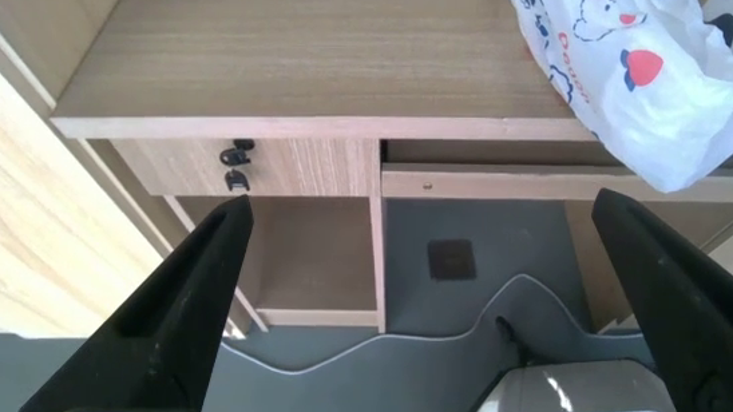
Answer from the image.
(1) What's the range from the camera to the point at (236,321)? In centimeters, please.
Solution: 100.2 centimeters
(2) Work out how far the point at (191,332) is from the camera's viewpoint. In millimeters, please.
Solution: 93 millimeters
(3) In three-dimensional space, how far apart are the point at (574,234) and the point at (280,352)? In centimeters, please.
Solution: 81.8 centimeters
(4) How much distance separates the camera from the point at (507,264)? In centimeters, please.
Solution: 117.5 centimeters
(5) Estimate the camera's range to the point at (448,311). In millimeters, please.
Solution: 1108 millimeters
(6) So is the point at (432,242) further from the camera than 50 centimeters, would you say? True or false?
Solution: true
